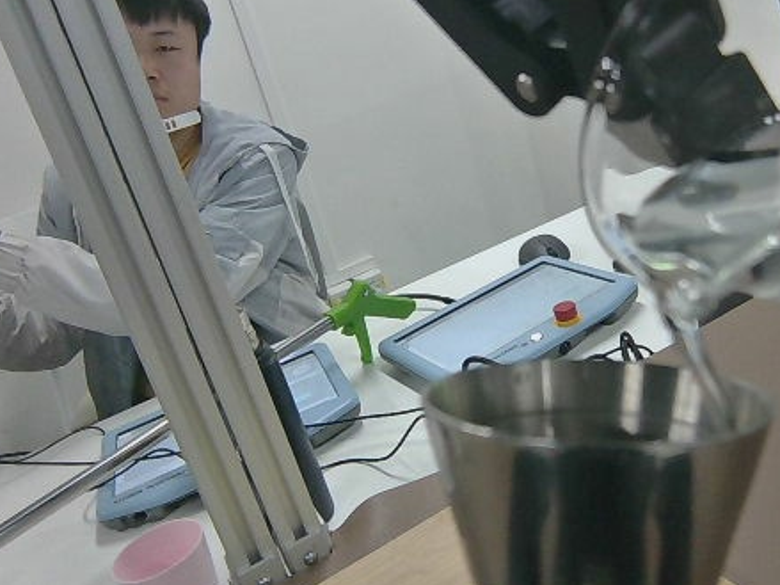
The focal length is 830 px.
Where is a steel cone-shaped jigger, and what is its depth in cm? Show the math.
Location: (601, 523)
Edges: (453, 512), (741, 512)
Apparent size = 741 - 453 = 288 px
Actual size ≈ 3.9 cm
Distance = focal length * actual size / apparent size = 830 * 3.9 / 288 = 11.2 cm
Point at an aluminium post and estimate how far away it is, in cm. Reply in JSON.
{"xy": [121, 221], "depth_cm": 48.1}
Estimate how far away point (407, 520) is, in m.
0.593
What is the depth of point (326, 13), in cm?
248.6
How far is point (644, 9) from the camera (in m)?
0.134
